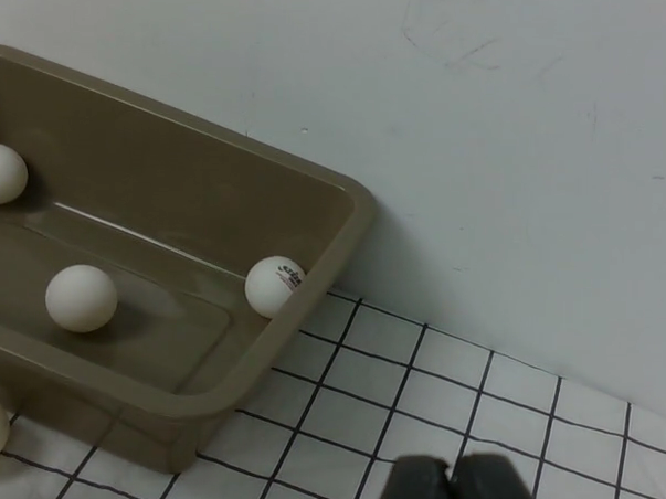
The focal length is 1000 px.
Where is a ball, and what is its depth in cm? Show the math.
Location: (81, 295)
Opposite edges: (81, 265), (81, 332)
Span in the image = 332 − 265 = 67 px
True span ≈ 4.0 cm
Distance from the camera = focal length × true span ÷ span in the image = 1000 × 4.0 ÷ 67 = 59.7 cm
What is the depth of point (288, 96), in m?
0.609
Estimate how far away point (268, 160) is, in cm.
62.4
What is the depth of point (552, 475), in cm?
60.3
